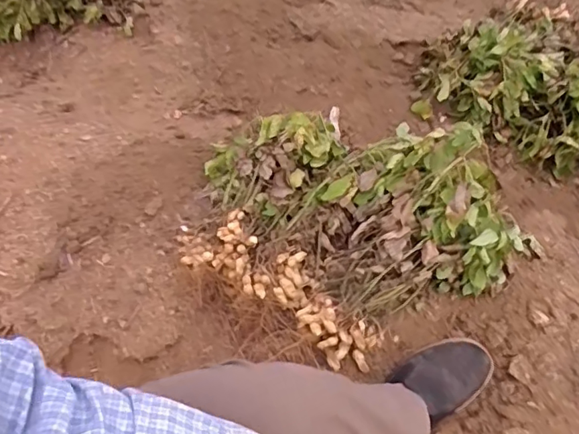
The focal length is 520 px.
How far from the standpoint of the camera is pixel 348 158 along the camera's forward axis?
953mm

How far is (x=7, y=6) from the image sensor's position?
1549 millimetres

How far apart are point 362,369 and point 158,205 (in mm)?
480

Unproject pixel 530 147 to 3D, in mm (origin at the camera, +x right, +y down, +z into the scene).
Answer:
(529, -154, 1140)

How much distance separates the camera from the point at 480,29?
1.153 metres

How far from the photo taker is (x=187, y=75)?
1.455m

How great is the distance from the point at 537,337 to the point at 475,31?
0.732 meters

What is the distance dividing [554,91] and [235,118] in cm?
74.7

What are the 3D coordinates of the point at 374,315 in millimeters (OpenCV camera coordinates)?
(125, 145, 766)

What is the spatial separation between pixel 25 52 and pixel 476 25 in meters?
1.341

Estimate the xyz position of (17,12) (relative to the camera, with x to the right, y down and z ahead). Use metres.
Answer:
(-0.838, -0.630, 1.598)

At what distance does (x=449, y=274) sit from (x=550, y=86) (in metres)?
0.537

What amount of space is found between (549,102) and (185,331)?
875mm

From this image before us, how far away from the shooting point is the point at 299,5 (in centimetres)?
150.8

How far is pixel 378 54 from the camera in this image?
137.0 centimetres

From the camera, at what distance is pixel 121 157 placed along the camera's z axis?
1100 millimetres

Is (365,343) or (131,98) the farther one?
(131,98)

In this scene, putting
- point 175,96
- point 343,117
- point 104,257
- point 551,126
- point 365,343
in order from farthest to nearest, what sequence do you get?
point 175,96 > point 343,117 > point 551,126 > point 104,257 > point 365,343

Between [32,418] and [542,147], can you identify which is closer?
[32,418]

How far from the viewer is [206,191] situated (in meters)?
1.004

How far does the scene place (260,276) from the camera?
821 millimetres

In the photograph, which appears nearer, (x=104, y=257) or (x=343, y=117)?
(x=104, y=257)

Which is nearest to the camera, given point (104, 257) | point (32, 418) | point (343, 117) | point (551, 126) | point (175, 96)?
point (32, 418)
